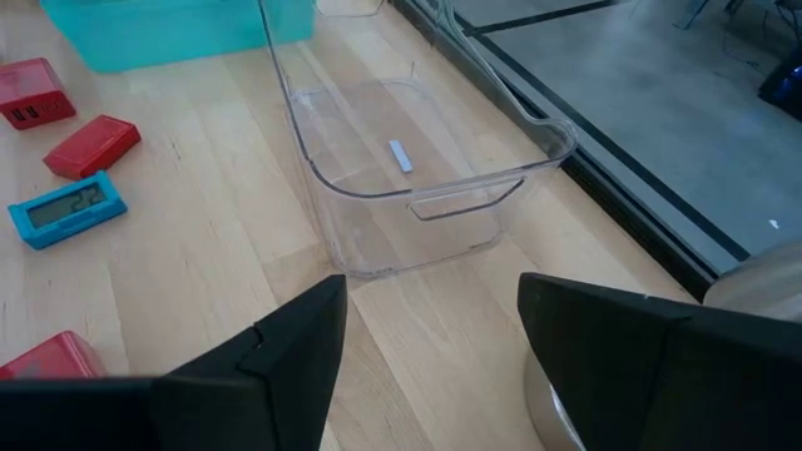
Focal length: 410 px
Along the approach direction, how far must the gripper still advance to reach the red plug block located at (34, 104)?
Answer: approximately 10.2 inches
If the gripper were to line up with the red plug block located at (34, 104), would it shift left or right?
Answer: left
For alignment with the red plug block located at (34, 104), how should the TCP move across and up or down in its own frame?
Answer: left: 12.6 inches; up: 1.2 inches
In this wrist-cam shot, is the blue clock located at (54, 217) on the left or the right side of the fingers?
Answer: left
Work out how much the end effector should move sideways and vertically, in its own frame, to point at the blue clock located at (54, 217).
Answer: left: 10.1 inches; down: 1.7 inches
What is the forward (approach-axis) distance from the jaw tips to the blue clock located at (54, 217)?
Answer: approximately 6.9 inches
